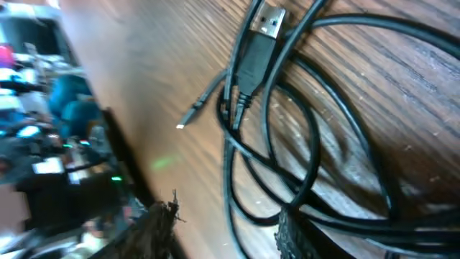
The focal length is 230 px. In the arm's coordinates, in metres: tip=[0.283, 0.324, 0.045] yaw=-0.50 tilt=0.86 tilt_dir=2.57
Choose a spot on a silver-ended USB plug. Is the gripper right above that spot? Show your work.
Silver-ended USB plug: pixel (262, 21)
Where the gripper would land: (301, 169)
Error right in the picture ≈ -0.028 m
Error up in the picture ≈ 0.074 m
Picture right, in the arm's axes = (cos(yaw), sin(yaw)) = (cos(-0.50), sin(-0.50)) = (0.878, -0.479)
Picture up, in the arm's axes = (-sin(yaw), cos(yaw)) = (0.479, 0.878)
Move = error right × picture right + error up × picture up = -0.028 × (0.878, -0.479) + 0.074 × (0.479, 0.878) = (0.011, 0.078) m
New position = tip + move = (0.283, 0.324) + (0.011, 0.078) = (0.294, 0.402) m
Length of the move = √(0.011² + 0.078²) = 0.079 m
Lined up (within 0.02 m)? 0.079 ≥ 0.02, so no
